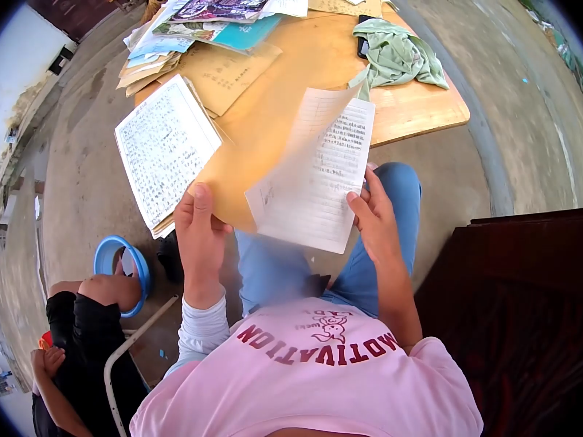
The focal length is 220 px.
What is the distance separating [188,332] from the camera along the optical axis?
0.284 meters

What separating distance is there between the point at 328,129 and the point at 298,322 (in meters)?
0.279

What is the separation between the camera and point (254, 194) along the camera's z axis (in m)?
0.209

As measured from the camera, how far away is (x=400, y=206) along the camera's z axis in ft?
1.225

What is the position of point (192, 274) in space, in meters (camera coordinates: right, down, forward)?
(-0.117, 0.066, 0.240)

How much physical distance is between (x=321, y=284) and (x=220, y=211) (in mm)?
379

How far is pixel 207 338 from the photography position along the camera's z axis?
11.21 inches

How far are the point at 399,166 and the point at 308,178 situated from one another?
0.680ft

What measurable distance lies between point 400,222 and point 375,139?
0.156 m

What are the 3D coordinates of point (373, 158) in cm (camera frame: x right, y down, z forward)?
(35.4, -25.9, 89.0)

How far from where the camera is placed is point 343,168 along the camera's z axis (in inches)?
12.62

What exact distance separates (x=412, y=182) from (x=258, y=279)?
37.4cm

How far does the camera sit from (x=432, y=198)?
0.815m

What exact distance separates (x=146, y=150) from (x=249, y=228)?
0.266 meters

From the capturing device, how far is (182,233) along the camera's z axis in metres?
0.229

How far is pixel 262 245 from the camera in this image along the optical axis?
0.443 metres

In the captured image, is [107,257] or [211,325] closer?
[211,325]

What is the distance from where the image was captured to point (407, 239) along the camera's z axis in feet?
1.263

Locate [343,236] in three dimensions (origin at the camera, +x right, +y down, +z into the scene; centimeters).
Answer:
(7.8, 2.6, 32.8)
